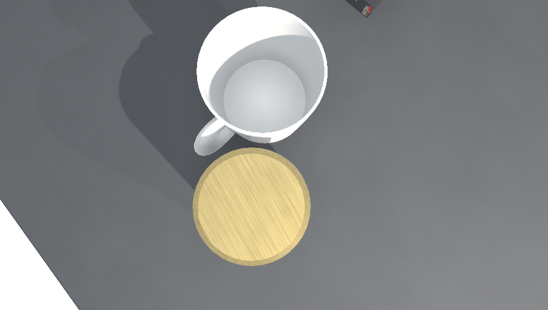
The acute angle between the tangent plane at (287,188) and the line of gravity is 90 deg.
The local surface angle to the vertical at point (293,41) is 2 deg.
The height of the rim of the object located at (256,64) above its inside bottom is 4.1 in.
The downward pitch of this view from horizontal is 87 deg.
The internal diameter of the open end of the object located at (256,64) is 3.1 in.
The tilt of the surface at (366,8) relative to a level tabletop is 90 deg.
